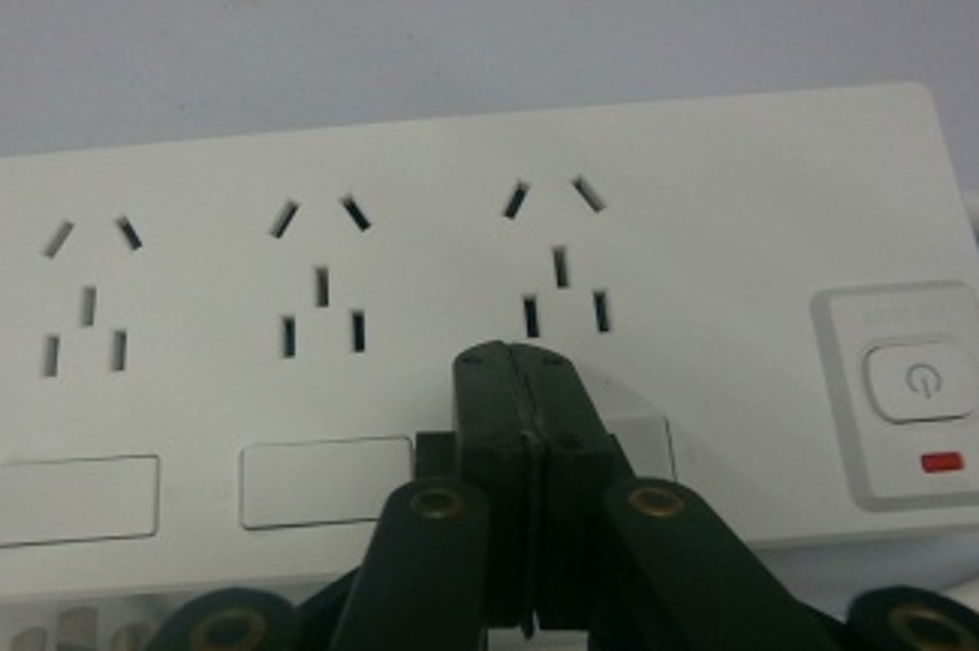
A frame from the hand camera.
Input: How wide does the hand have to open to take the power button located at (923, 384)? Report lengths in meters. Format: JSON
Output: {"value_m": 0.018}
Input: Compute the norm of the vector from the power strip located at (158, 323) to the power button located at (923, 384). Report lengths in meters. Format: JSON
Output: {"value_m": 0.135}
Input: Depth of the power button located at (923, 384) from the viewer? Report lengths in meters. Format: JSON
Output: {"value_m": 0.110}
